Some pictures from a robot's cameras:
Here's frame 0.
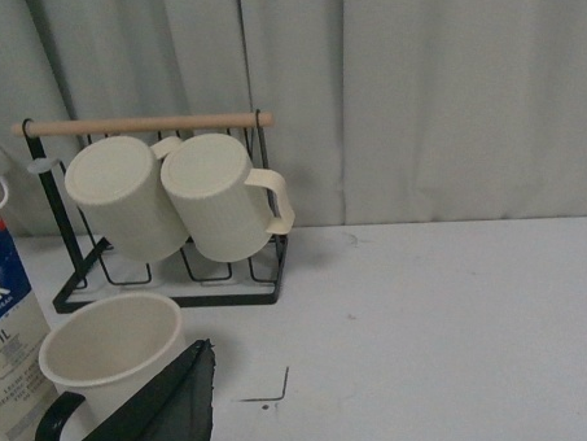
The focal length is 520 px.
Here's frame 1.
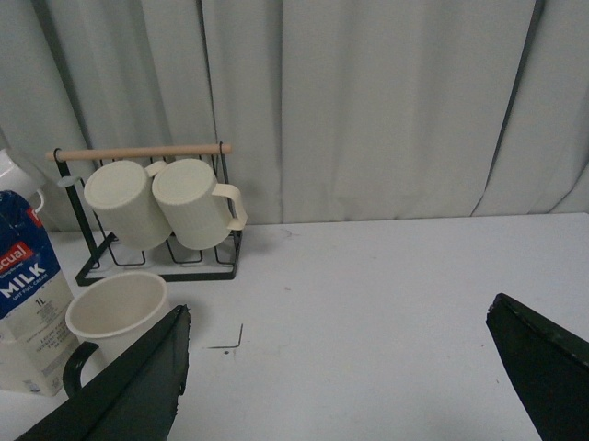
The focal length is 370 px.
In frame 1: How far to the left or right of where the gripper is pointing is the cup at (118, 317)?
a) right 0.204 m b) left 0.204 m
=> b
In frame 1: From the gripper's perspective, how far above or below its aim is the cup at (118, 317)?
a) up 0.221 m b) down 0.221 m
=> b
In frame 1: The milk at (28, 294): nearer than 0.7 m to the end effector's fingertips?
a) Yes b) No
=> a
